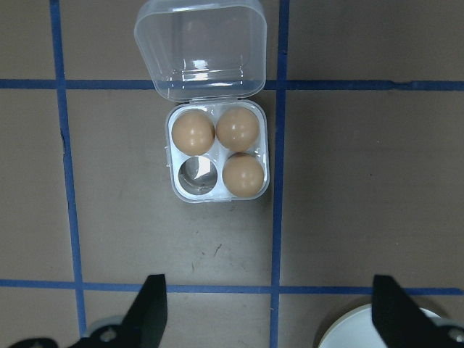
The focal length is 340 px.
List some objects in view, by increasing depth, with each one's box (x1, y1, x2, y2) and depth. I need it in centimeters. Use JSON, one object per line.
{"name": "brown egg", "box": [172, 110, 215, 156], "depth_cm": 31.3}
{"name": "brown egg", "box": [216, 107, 260, 152], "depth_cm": 31.3}
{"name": "brown egg", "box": [223, 154, 264, 197], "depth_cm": 32.0}
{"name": "clear plastic egg carton", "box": [166, 99, 270, 203], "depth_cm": 37.1}
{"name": "white plate", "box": [319, 304, 439, 348], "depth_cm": 40.6}

